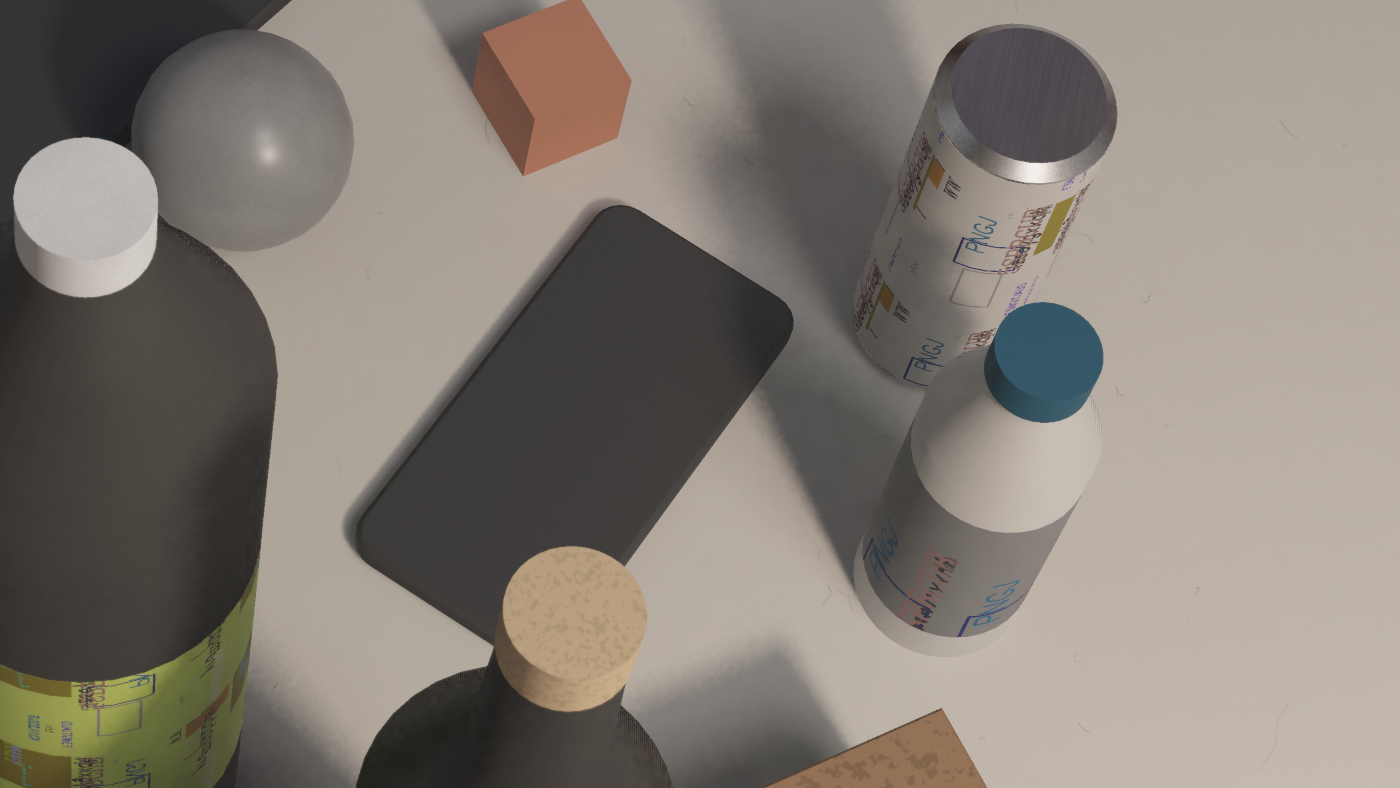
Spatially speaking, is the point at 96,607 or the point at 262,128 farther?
the point at 262,128

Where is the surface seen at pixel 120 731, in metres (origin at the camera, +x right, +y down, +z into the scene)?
(-0.145, 0.085, 0.925)

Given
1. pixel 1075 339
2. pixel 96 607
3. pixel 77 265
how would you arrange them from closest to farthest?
pixel 77 265 → pixel 96 607 → pixel 1075 339

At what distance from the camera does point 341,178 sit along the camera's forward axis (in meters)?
1.104

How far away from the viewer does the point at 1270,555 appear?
3.728ft

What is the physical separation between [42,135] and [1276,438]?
39.4 centimetres

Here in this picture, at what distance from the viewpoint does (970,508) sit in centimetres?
102.0

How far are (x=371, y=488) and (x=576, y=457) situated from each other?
0.203 ft

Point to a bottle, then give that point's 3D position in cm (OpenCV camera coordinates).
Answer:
[983,484], at (7.8, 2.5, 101.1)

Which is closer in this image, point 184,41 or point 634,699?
point 634,699

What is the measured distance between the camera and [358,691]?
1.070 m

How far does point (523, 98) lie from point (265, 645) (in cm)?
18.9

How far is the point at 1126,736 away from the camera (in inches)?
43.32

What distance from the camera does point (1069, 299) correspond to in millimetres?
1168

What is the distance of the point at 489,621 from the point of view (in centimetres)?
107.8

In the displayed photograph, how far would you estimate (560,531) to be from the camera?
1095mm

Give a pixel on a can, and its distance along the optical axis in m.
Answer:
[982, 196], 1.042 m

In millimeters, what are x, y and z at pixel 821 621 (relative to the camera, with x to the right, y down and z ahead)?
(36, 68, 1103)

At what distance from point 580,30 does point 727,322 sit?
10.2 centimetres
